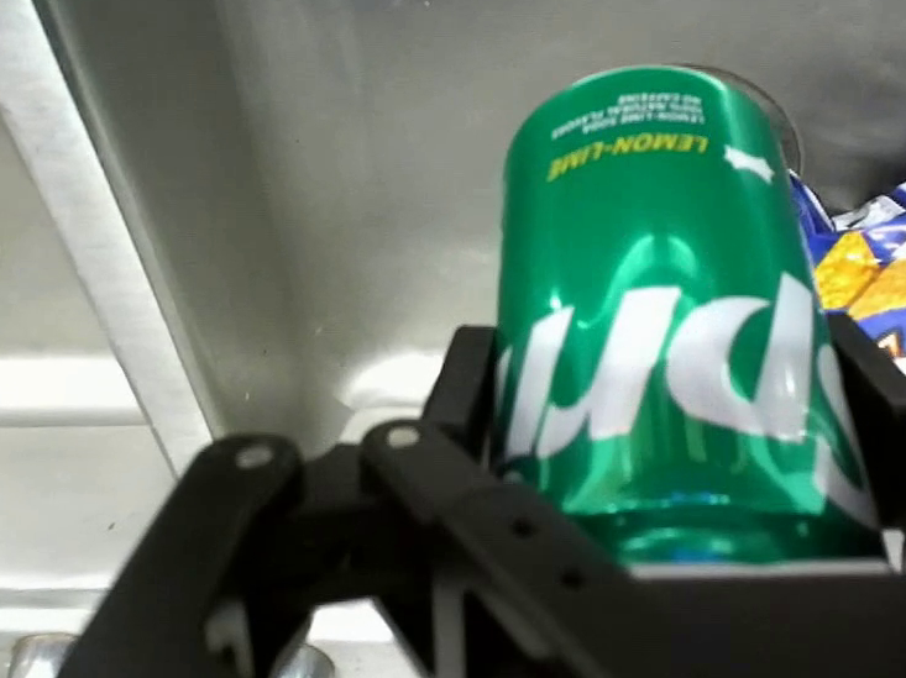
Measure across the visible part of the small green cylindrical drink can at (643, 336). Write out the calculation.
True size ≈ 5.1 cm
Opposite edges: (498, 372), (814, 295)
Apparent size = √((814 - 498)² + (372 - 295)²) = 325 px
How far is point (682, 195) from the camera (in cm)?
14.5
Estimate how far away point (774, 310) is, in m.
0.135
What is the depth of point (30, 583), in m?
0.425
